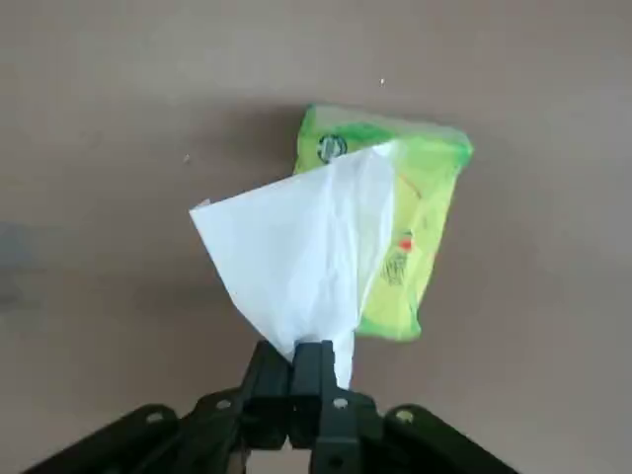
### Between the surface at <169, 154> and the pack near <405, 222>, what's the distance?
157 millimetres

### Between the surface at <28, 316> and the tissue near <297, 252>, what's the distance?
251 millimetres

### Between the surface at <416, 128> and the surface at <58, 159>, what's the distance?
225 millimetres

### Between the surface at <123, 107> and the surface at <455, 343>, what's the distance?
302 millimetres

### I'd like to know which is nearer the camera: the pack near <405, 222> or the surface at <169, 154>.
The pack near <405, 222>, I think.

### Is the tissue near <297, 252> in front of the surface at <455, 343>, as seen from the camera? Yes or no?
yes

